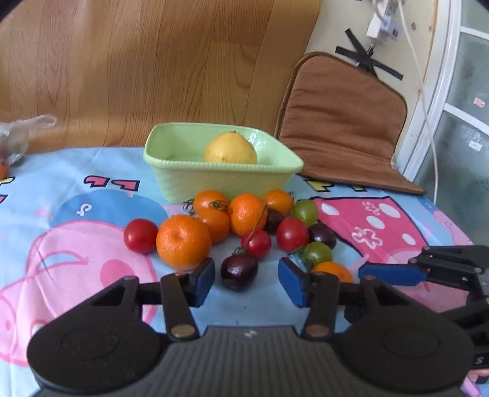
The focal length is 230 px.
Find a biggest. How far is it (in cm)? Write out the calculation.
Location: (183, 241)
Opposite edges: (163, 261), (203, 221)
Apparent size = sqrt((203 - 163)^2 + (261 - 221)^2) = 57 px
Physical size ≈ 4.1 cm
Distance from the camera = focal length * physical size / apparent size = 230 * 4.1 / 57 = 16.5 cm
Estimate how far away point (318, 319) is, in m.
0.063
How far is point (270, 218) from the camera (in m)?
0.210
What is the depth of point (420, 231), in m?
0.283
